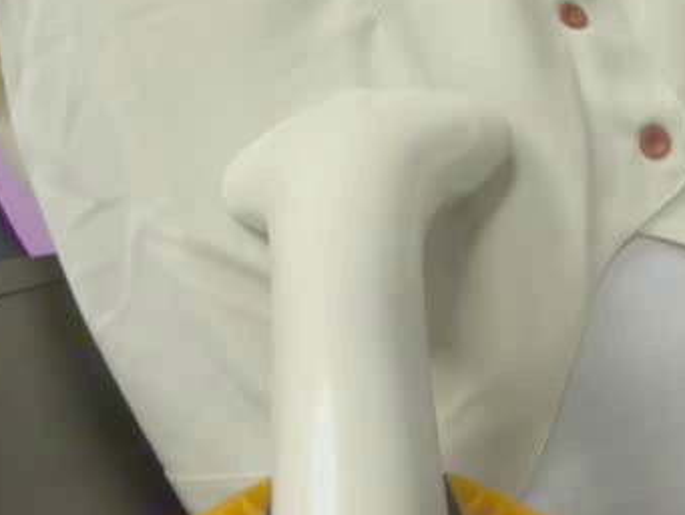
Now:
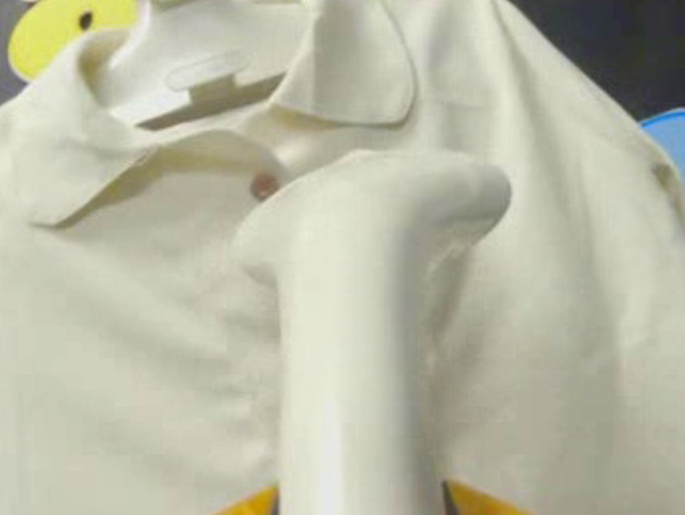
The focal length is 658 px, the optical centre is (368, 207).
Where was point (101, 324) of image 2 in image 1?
out of view
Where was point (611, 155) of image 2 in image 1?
out of view
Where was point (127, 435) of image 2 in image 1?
out of view
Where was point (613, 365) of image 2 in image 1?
out of view
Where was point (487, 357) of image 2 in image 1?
out of view
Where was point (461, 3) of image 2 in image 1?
out of view
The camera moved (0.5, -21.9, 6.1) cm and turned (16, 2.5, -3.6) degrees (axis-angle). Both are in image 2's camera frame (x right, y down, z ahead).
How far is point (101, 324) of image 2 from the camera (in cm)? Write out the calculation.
Same point in image 1: out of view, so can't triangulate
Depth ≈ 28.1 cm
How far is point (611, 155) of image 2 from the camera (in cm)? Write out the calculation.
Same point in image 1: out of view, so can't triangulate
Depth ≈ 33.5 cm
